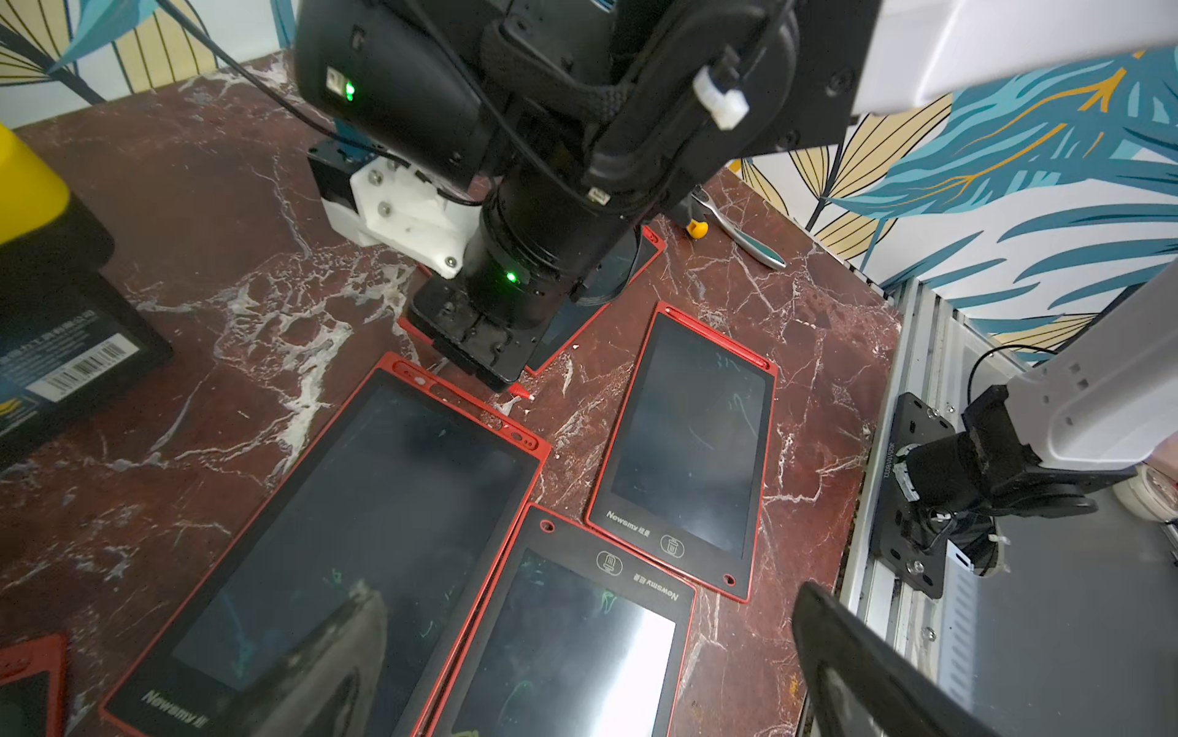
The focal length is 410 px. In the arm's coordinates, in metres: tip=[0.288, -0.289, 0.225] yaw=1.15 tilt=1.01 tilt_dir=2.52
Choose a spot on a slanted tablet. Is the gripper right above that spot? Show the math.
Slanted tablet: pixel (688, 422)
Going straight down, the gripper lands at: (488, 609)
Error right in the picture ≈ 0.161 m
Error up in the picture ≈ 0.140 m
Picture right, in the arm's axes = (cos(yaw), sin(yaw)) = (cos(1.15), sin(1.15)) = (0.408, 0.913)
Picture up, in the arm's axes = (-sin(yaw), cos(yaw)) = (-0.913, 0.408)
Move = error right × picture right + error up × picture up = 0.161 × (0.408, 0.913) + 0.140 × (-0.913, 0.408) = (-0.062, 0.204) m
Goal = tip + move = (0.288, -0.289) + (-0.062, 0.204) = (0.226, -0.085) m
Length of the move = √((-0.062)² + 0.204²) = 0.213 m
Lined up (within 0.02 m)? 0.213 ≥ 0.02, so no
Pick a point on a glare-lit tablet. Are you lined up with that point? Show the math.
Glare-lit tablet: pixel (575, 643)
Going straight down, the gripper lands at: (488, 609)
Error right in the picture ≈ 0.057 m
Error up in the picture ≈ -0.018 m
Picture right, in the arm's axes = (cos(yaw), sin(yaw)) = (cos(1.15), sin(1.15)) = (0.408, 0.913)
Picture up, in the arm's axes = (-sin(yaw), cos(yaw)) = (-0.913, 0.408)
Move = error right × picture right + error up × picture up = 0.057 × (0.408, 0.913) + (-0.018) × (-0.913, 0.408) = (0.040, 0.045) m
Goal = tip + move = (0.288, -0.289) + (0.040, 0.045) = (0.328, -0.244) m
Length of the move = √(0.040² + 0.045²) = 0.060 m
Lined up (within 0.02 m)? 0.060 ≥ 0.02, so no
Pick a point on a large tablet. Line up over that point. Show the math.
Large tablet: pixel (357, 511)
Going straight down, the gripper lands at: (488, 609)
Error right in the picture ≈ -0.090 m
Error up in the picture ≈ 0.053 m
Picture right, in the arm's axes = (cos(yaw), sin(yaw)) = (cos(1.15), sin(1.15)) = (0.408, 0.913)
Picture up, in the arm's axes = (-sin(yaw), cos(yaw)) = (-0.913, 0.408)
Move = error right × picture right + error up × picture up = -0.090 × (0.408, 0.913) + 0.053 × (-0.913, 0.408) = (-0.085, -0.061) m
Goal = tip + move = (0.288, -0.289) + (-0.085, -0.061) = (0.203, -0.350) m
Length of the move = √((-0.085)² + (-0.061)²) = 0.105 m
Lined up to begin with (within 0.02 m)? 0.105 ≥ 0.02, so no
